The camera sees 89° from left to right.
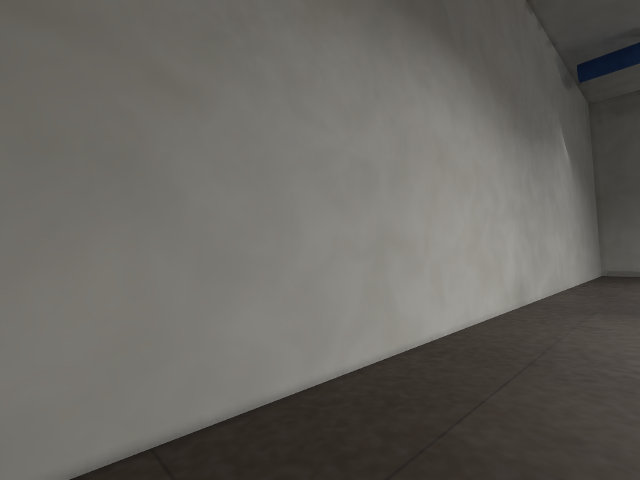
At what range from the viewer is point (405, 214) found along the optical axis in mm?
1893

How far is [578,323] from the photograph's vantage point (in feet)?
7.775

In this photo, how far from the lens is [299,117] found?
1.386 metres

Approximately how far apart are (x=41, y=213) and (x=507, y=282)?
10.635ft

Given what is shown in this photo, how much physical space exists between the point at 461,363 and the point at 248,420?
104.2 cm

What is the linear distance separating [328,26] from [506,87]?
2578 millimetres

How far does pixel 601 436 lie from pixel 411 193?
134.5cm

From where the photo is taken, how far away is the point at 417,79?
82.04 inches

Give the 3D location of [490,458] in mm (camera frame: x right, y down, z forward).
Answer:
(436, 559, 838)

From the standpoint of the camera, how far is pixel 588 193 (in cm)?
622.5

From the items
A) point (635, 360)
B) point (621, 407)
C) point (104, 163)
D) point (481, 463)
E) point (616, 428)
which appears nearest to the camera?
point (481, 463)

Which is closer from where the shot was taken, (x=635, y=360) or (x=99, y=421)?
(x=99, y=421)

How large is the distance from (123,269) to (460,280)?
2.100 metres

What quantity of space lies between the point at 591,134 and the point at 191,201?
28.448 ft

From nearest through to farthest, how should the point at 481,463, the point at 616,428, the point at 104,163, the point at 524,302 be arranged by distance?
1. the point at 481,463
2. the point at 104,163
3. the point at 616,428
4. the point at 524,302

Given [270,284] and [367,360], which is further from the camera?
[367,360]

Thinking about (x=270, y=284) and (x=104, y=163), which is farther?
(x=270, y=284)

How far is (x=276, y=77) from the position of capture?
51.82 inches

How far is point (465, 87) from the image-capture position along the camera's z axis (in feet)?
8.501

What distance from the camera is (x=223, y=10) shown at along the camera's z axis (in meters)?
1.172

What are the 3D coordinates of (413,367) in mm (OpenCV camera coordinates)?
(439, 599, 1538)

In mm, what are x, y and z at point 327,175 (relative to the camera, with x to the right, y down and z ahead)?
(34, -291, 1479)

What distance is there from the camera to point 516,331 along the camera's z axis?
2.184 meters
